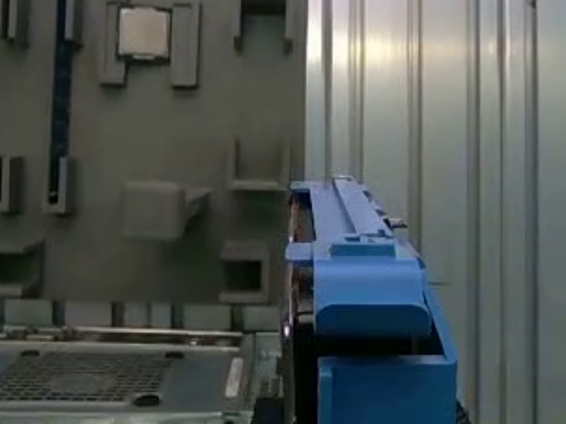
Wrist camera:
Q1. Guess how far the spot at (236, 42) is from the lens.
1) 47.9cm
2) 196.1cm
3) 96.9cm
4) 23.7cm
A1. 1

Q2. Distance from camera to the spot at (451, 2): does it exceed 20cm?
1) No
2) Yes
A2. 2

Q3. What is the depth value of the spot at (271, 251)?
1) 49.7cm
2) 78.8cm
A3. 1

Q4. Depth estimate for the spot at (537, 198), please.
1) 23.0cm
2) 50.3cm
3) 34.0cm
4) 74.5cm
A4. 2

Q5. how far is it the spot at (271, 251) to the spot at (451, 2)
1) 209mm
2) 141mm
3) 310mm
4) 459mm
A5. 1

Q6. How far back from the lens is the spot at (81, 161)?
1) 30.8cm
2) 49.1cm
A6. 2

